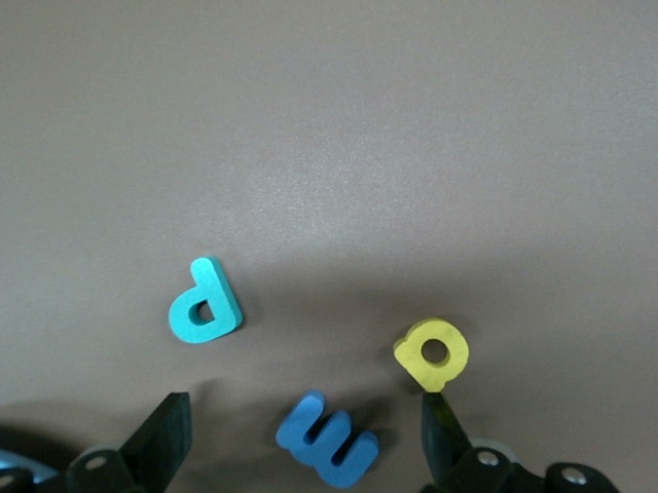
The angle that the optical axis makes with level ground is 88 degrees.
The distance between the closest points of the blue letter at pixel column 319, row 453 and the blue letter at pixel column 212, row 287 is 1.5 in.
